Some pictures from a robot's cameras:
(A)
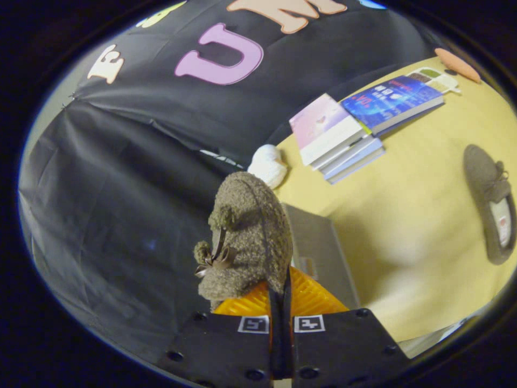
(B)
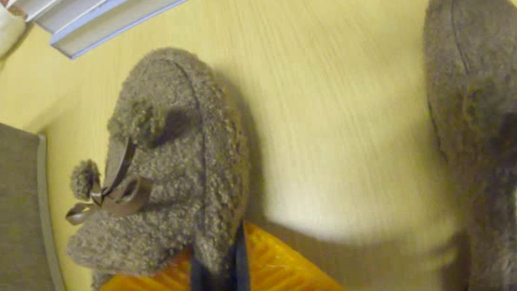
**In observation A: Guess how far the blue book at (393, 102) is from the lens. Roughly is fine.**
0.27 m

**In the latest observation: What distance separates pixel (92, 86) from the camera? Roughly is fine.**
0.24 m

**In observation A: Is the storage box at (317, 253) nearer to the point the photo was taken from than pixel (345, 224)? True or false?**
true

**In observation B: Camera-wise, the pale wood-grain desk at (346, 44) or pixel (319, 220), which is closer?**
pixel (319, 220)

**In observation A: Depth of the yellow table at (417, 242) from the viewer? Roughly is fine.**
0.20 m

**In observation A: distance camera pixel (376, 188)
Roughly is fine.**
0.31 m

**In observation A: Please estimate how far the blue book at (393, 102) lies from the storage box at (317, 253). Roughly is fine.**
0.42 m

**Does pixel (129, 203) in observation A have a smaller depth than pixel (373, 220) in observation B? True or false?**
false

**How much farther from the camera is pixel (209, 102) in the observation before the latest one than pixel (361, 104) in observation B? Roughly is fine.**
0.48 m

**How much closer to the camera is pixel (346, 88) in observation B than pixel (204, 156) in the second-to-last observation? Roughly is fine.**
0.67 m

